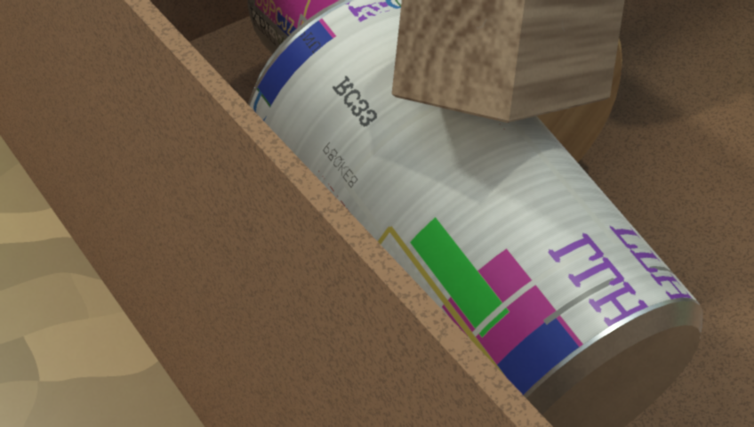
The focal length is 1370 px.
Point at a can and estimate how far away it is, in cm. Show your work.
Location: (485, 223)
Endpoints: (307, 20), (660, 394)
Size in pixels = √((660 - 307)² + (394 - 20)²) = 514 px
Real size ≈ 13.2 cm
Depth = focal length × real size / size in pixels = 1370 × 13.2 / 514 = 35.2 cm
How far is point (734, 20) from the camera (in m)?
0.527
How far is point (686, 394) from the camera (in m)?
0.401
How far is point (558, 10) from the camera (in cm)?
31.6
